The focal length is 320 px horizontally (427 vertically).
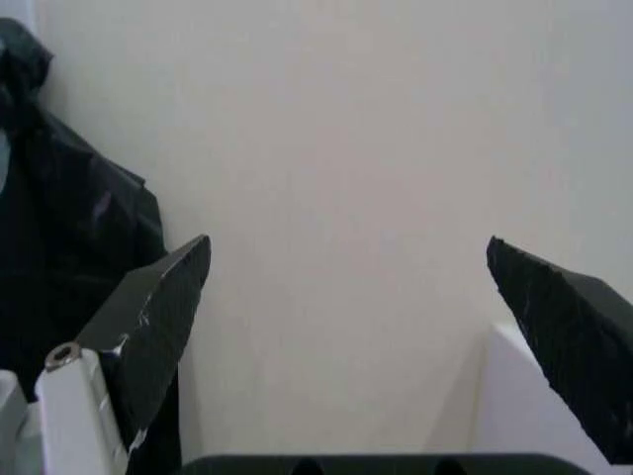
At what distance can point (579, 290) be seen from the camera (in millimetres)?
81

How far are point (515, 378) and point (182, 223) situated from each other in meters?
0.39

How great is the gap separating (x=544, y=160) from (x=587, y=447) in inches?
9.12

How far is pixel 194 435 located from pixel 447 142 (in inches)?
15.50

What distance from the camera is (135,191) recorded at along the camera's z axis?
28.9cm

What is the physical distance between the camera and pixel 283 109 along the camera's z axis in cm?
33.7

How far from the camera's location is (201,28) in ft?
1.04

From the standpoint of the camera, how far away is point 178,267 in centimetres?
9.8

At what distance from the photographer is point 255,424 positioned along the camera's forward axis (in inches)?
15.27

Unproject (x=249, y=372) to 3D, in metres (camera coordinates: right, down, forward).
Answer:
(-0.075, 0.118, 0.377)

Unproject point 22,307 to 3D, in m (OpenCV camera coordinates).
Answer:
(-0.276, 0.048, 0.301)

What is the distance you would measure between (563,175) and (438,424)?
0.28 meters

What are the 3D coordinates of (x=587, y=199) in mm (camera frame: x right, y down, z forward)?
(337, -37, 389)

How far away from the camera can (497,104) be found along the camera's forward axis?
0.36m

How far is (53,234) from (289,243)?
22.4 cm

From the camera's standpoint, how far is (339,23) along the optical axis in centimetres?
33.0

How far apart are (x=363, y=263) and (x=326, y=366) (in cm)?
10.4

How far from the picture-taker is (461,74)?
35.0 centimetres
